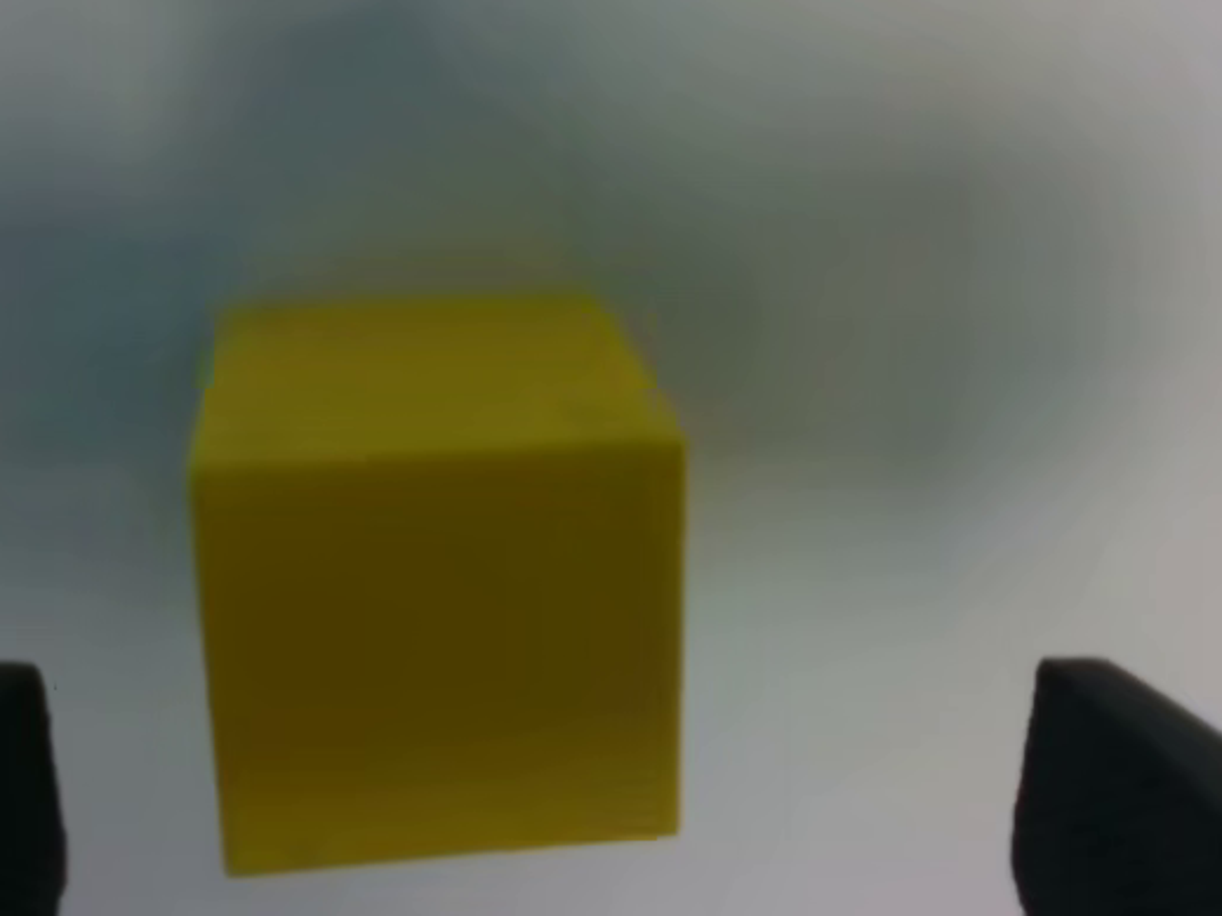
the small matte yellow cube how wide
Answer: I'd estimate 0.041 metres.
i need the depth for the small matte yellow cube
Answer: It's about 0.118 metres away.
